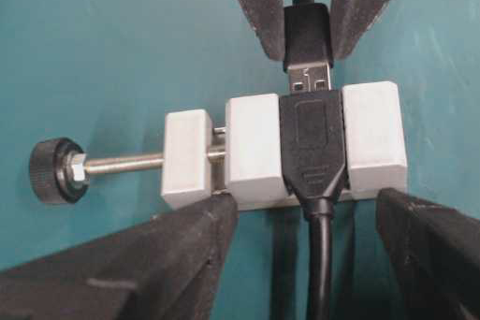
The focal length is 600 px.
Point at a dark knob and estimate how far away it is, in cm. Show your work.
Pixel: (55, 170)
Edges: (53, 138), (60, 203)
Apparent span = √((60 - 53)² + (203 - 138)²) = 65 px
True span ≈ 1.8 cm
Depth = focal length · true span / apparent span = 600 · 1.8 / 65 = 16.6 cm
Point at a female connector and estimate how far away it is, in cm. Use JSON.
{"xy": [313, 145], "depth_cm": 14.9}
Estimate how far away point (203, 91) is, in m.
0.191
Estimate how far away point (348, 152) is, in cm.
14.7
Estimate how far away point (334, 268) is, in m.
0.164
